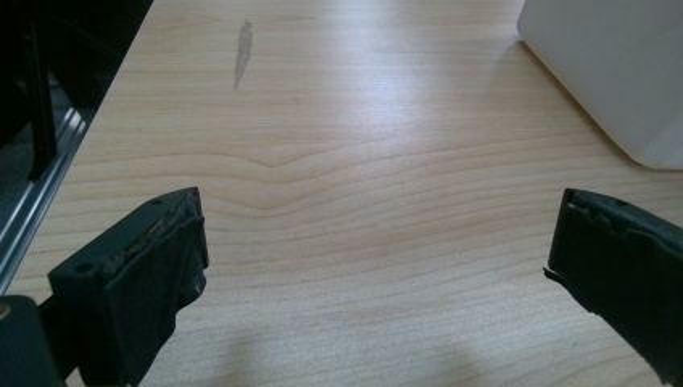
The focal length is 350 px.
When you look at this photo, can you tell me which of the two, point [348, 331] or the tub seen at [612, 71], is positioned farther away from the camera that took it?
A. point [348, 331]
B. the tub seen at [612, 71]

B

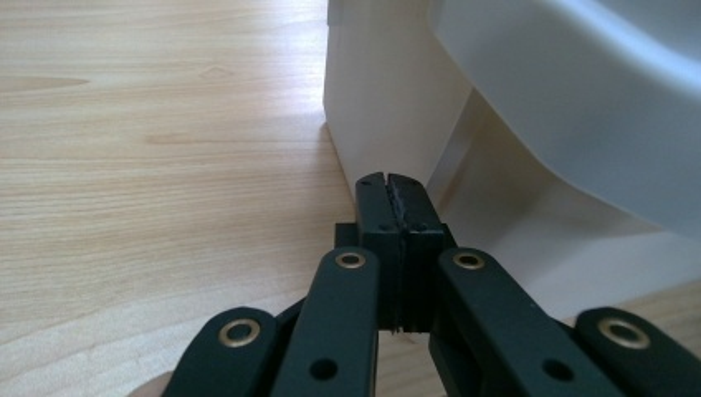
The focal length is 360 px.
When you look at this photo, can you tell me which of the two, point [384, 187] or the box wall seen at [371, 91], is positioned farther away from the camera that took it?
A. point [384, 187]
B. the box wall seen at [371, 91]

B

